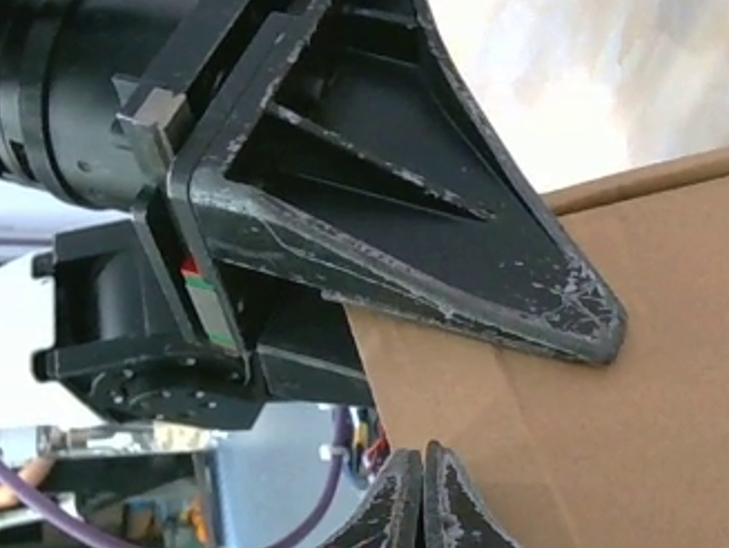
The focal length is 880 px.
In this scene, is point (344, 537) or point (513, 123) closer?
point (344, 537)

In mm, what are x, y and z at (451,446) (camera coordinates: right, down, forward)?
(15, 30, 151)

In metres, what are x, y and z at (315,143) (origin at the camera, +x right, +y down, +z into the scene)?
(-0.009, -0.025, 0.172)

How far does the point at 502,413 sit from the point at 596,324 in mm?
24

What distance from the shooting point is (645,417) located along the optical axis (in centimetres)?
15.1

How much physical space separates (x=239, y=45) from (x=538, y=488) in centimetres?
10.8

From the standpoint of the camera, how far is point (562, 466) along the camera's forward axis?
5.78 inches

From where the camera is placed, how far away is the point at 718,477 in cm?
14.2

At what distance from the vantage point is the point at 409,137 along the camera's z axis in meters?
0.181

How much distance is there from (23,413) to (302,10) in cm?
23.2

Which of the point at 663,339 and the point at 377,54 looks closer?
the point at 663,339

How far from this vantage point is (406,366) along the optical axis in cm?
16.2

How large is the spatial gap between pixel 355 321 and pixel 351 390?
3.5 cm

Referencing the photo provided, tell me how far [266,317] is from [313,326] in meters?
0.011

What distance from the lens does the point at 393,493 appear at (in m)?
0.116

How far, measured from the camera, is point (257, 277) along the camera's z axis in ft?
0.641

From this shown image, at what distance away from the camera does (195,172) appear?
0.529ft

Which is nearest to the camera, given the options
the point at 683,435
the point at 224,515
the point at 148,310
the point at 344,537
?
the point at 344,537

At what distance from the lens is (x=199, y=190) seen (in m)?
0.160

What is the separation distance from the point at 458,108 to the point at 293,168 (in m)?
0.036

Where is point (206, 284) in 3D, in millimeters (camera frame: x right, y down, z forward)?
(-33, 2, 188)

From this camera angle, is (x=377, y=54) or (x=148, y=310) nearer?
(x=377, y=54)

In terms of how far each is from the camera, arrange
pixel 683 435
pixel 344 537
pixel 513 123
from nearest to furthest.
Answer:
1. pixel 344 537
2. pixel 683 435
3. pixel 513 123
